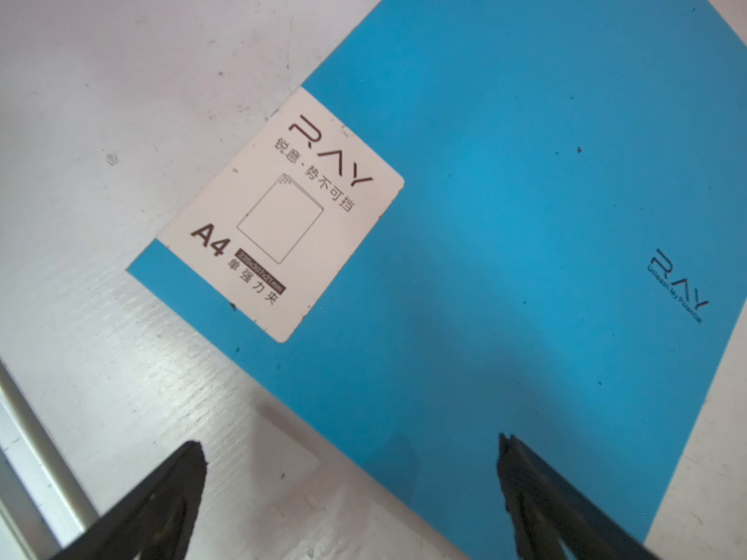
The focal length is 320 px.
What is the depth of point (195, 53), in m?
0.145
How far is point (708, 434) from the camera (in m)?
0.150
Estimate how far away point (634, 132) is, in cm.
15.5
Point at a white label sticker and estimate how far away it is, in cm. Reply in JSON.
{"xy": [279, 213], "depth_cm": 12.0}
